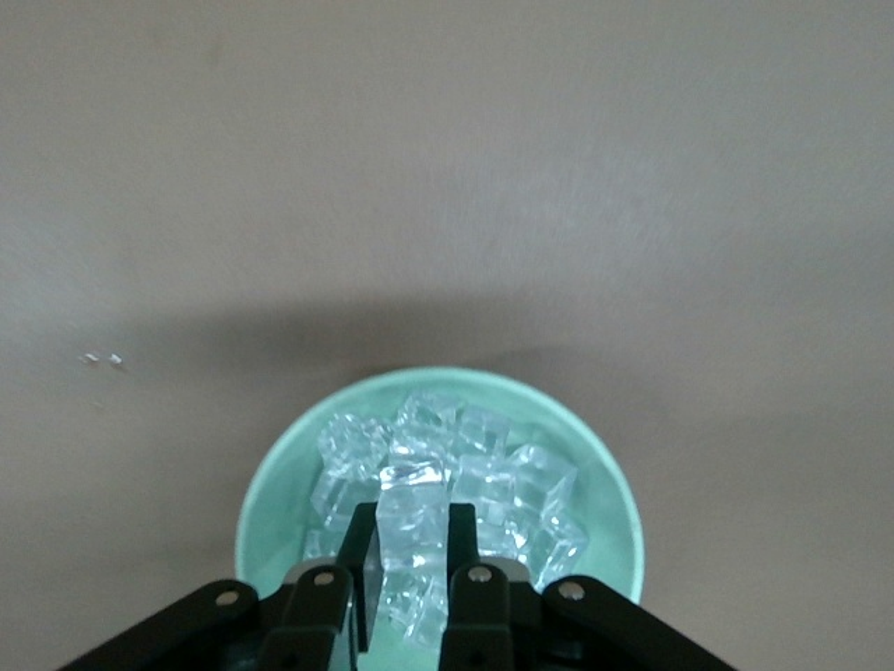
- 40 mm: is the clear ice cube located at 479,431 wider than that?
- no
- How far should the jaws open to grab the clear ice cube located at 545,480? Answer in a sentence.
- It's about 22 mm across.
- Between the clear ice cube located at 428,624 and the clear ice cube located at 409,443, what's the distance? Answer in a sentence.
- The distance is about 66 mm.
